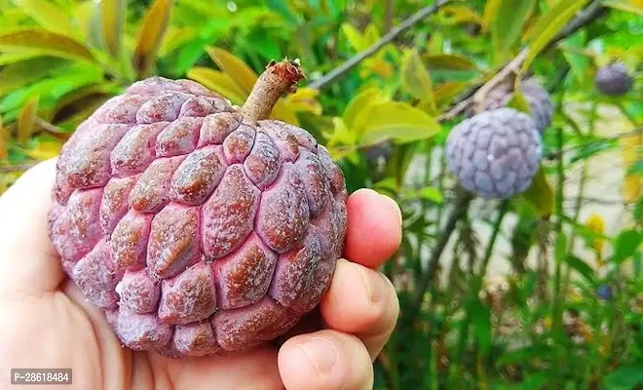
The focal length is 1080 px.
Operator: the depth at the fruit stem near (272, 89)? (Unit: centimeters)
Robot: I'd say 29.4cm.
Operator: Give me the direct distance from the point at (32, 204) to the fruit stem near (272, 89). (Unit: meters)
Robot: Close to 0.087m.
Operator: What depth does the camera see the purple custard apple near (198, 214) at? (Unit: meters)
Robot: I'd estimate 0.266m.
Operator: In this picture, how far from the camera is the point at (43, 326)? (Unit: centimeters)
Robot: Around 31.3cm.
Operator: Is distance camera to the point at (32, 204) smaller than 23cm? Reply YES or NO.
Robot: NO.
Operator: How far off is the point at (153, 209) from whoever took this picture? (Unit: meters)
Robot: 0.267m or so.
